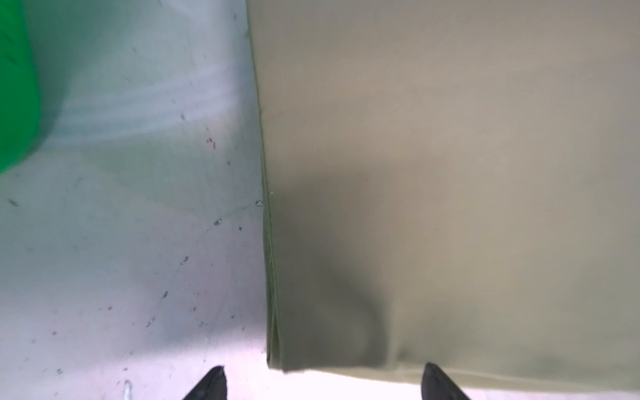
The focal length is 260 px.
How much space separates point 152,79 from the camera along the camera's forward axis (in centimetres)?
12.1

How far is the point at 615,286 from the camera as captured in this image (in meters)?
0.124

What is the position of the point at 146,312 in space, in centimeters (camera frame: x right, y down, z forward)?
(-8.0, 4.9, 11.8)

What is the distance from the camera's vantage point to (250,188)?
0.123m

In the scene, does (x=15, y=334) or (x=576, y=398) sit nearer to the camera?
(x=15, y=334)

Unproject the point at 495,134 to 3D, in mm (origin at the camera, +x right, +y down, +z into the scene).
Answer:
(81, -28, 122)

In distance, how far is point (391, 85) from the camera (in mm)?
124

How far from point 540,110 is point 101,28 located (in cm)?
19.9

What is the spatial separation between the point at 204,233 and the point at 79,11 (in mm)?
101

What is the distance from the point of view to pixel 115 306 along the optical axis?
117 millimetres

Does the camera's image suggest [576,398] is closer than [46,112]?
No

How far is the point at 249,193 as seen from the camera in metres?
0.123

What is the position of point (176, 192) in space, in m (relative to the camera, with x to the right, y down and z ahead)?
(-0.066, -0.003, 0.121)

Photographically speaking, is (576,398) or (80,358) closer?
(80,358)

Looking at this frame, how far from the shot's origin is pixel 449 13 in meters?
0.128

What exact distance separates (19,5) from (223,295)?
0.140 meters

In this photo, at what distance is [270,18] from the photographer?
0.410 ft

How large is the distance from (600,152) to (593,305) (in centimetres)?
7.0

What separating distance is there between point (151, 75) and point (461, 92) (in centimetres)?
14.0

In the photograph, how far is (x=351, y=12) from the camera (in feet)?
0.413
